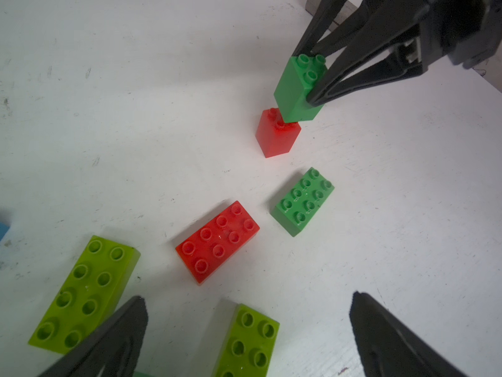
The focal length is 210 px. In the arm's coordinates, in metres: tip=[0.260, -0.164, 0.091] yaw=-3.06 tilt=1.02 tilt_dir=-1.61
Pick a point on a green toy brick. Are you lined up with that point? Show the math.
Green toy brick: at (297, 207)
Going straight down, the gripper lands at: (231, 312)
Offset right in the image ≈ 0.056 m
Offset up in the image ≈ 0.080 m
Image right, in the arm's axes = (cos(yaw), sin(yaw)) = (cos(-3.06), sin(-3.06)) = (-0.997, -0.082)
Image up, in the arm's axes = (-sin(yaw), cos(yaw)) = (0.082, -0.997)
Move = offset right · image right + offset up · image up = 0.056 · (-0.997, -0.082) + 0.080 · (0.082, -0.997) = (-0.049, -0.084) m
Target = tip + move = (0.260, -0.164) + (-0.049, -0.084) = (0.211, -0.248) m
Distance to move = √((-0.049)² + (-0.084)²) = 0.097 m
Lined up (within 0.02 m)? 0.097 ≥ 0.02, so no
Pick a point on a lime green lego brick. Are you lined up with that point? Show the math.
Lime green lego brick: at (88, 296)
Going straight down, the gripper lands at: (231, 312)
Offset right in the image ≈ -0.095 m
Offset up in the image ≈ 0.008 m
Image right, in the arm's axes = (cos(yaw), sin(yaw)) = (cos(-3.06), sin(-3.06)) = (-0.997, -0.082)
Image up, in the arm's axes = (-sin(yaw), cos(yaw)) = (0.082, -0.997)
Move = offset right · image right + offset up · image up = -0.095 · (-0.997, -0.082) + 0.008 · (0.082, -0.997) = (0.095, 0.000) m
Target = tip + move = (0.260, -0.164) + (0.095, 0.000) = (0.355, -0.164) m
Distance to move = √(0.095² + 0.000²) = 0.095 m
Lined up (within 0.02 m)? 0.095 ≥ 0.02, so no
